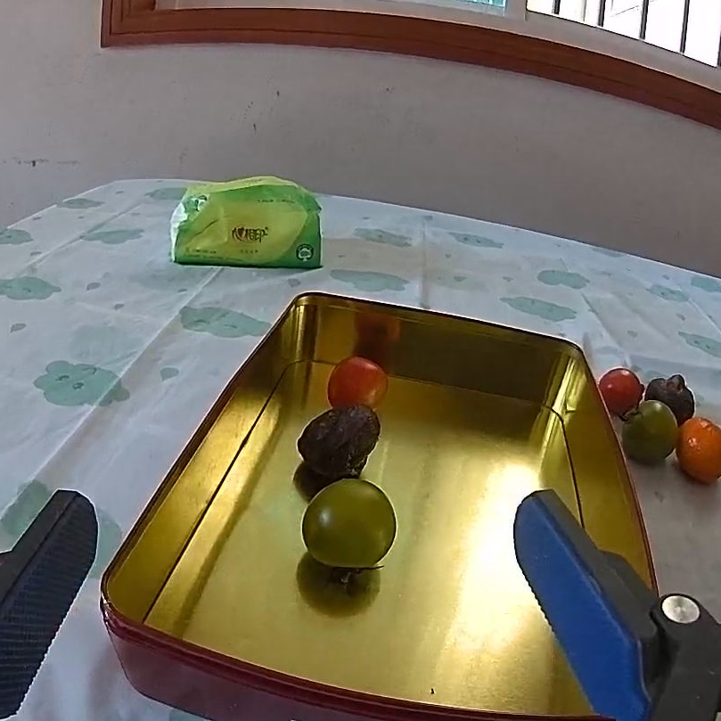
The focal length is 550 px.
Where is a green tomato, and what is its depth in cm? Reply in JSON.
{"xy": [351, 527], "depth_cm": 19.9}
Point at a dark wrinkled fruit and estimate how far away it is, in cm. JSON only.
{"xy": [336, 443], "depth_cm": 24.5}
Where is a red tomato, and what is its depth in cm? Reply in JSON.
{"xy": [356, 382], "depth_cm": 29.2}
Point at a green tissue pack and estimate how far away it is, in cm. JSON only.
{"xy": [262, 221], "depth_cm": 47.4}
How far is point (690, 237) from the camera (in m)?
0.804
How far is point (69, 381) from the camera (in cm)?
30.9
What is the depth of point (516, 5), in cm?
81.1
